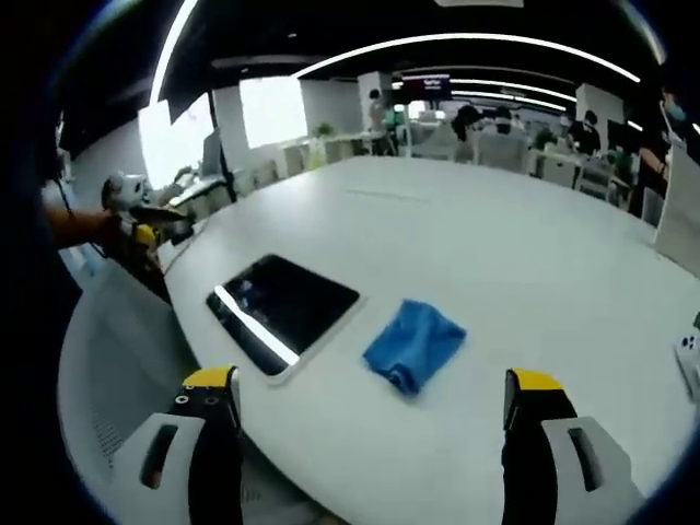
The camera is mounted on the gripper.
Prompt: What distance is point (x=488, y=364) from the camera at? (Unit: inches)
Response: 7.5 inches.

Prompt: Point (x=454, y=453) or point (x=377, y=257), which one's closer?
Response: Point (x=454, y=453).

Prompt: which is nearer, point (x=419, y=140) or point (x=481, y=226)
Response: Point (x=481, y=226).

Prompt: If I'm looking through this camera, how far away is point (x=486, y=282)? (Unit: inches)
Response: 11.4 inches.

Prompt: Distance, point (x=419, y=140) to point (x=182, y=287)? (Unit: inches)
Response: 95.0 inches.

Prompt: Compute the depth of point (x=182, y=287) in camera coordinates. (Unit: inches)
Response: 14.6 inches.

